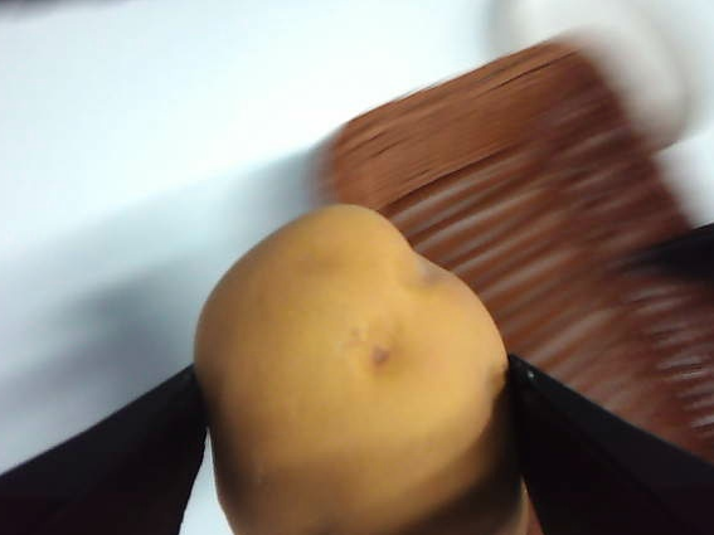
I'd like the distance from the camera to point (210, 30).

39.4 cm

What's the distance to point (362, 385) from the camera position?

9.8 cm

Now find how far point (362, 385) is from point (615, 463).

4.0 cm

